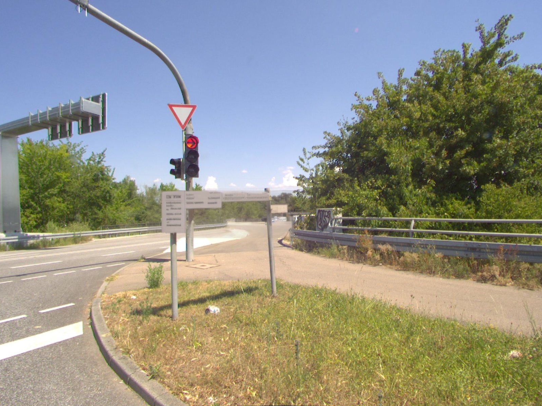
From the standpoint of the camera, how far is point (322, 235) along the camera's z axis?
9.96 metres

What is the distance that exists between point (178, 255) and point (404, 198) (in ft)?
23.9

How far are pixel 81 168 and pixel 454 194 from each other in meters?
31.8

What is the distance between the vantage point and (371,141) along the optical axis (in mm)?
11146

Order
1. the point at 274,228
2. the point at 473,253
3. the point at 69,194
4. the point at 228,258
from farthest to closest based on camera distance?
the point at 69,194 → the point at 228,258 → the point at 473,253 → the point at 274,228

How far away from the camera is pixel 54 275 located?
8.36m

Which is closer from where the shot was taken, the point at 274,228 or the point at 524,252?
the point at 274,228

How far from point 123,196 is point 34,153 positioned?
1025cm

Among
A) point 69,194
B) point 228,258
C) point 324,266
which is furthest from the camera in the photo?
point 69,194

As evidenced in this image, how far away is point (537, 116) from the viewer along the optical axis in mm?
8772

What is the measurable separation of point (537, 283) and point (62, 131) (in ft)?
81.3

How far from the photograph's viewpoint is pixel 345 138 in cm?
1179

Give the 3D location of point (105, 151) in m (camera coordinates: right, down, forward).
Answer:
(-16.73, -5.05, 34.28)

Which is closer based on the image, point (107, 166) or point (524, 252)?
point (524, 252)

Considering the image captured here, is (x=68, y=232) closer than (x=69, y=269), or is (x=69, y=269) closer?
(x=69, y=269)

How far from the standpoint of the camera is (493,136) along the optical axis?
8.70 metres

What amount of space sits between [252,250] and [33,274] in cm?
615

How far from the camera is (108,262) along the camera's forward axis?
10680 mm

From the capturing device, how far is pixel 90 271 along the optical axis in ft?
29.3

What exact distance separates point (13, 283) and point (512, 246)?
36.1ft

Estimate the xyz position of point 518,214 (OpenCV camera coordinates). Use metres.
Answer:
(5.22, 0.23, 6.88)

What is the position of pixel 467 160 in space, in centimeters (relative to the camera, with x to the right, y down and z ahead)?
(513, -108, 857)

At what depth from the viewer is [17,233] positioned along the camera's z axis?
918 inches
